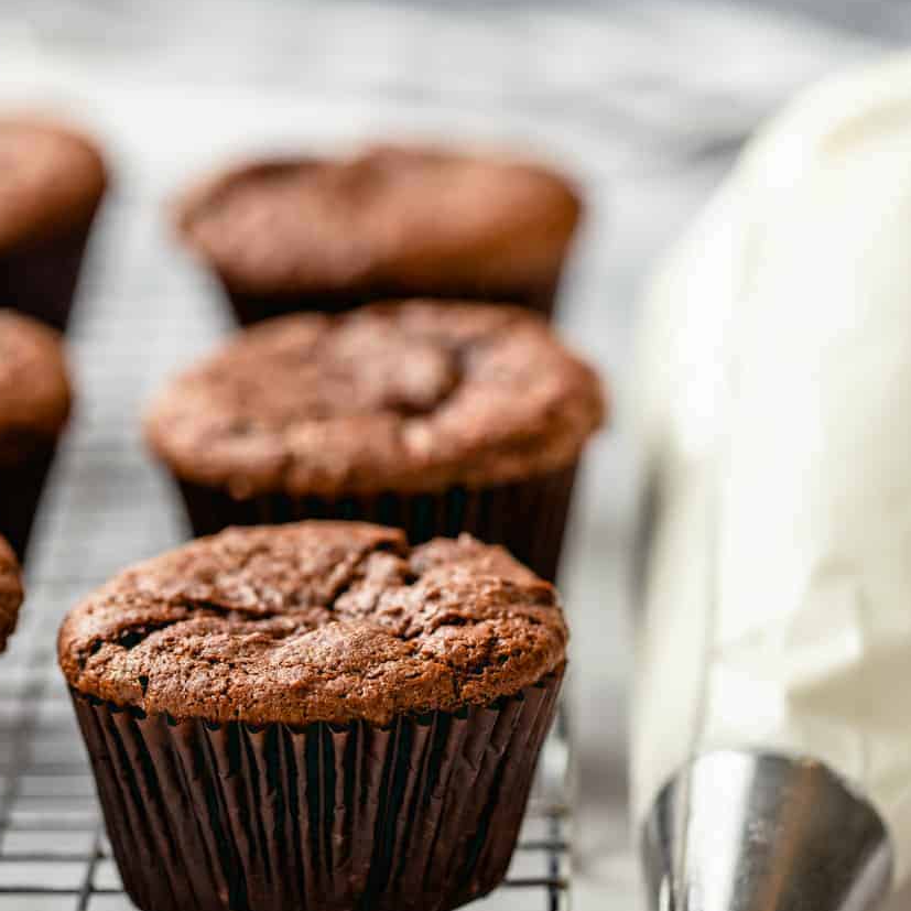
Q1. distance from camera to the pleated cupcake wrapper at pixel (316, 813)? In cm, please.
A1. Maybe 41.4 centimeters.

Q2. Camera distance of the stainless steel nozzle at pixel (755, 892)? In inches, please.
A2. The stainless steel nozzle at pixel (755, 892) sits about 15.9 inches away.

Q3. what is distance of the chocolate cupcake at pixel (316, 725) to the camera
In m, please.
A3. About 0.406 meters from the camera.

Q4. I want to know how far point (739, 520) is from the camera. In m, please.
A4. About 0.470 meters from the camera.

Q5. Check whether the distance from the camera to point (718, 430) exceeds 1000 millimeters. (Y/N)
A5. N.

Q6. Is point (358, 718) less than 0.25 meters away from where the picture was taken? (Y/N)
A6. N.

